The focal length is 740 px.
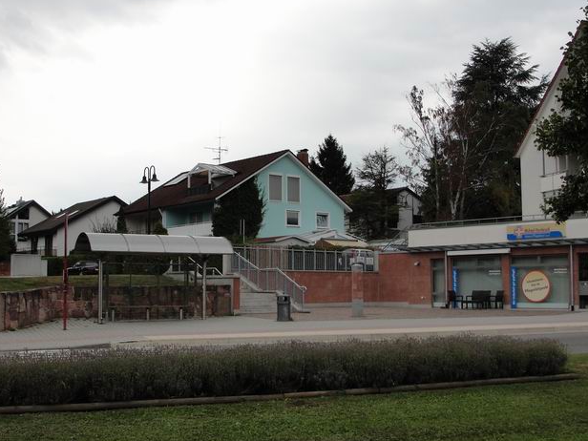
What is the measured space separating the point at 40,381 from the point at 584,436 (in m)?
5.81

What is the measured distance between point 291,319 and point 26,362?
18.6 metres

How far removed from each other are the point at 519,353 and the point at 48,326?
16.8 meters

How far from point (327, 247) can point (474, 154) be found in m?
18.1

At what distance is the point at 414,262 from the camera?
41525mm

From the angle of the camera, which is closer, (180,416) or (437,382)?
(180,416)

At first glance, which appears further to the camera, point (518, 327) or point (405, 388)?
point (518, 327)

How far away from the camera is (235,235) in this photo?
48.9m

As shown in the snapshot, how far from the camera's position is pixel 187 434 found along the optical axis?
7229 mm

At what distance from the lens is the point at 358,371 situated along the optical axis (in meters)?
9.63

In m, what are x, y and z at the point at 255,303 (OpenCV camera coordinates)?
(-1.68, 3.60, 32.27)

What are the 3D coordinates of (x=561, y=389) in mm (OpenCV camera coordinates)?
(3594, 2275, 9984)

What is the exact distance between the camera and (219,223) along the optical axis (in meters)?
50.2

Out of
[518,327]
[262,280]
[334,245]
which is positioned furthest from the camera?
[334,245]

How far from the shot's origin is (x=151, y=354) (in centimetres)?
954

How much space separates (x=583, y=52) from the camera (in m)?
11.0

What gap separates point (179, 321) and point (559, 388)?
18.3 meters

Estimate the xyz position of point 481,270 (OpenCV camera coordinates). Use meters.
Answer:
(9.85, 2.63, 39.02)

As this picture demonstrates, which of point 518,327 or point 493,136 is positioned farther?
point 493,136

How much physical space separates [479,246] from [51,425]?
3316 cm

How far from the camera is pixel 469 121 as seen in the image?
51.3 meters

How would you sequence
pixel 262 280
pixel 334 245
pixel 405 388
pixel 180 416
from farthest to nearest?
pixel 334 245 → pixel 262 280 → pixel 405 388 → pixel 180 416

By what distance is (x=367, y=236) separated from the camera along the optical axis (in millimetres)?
71496
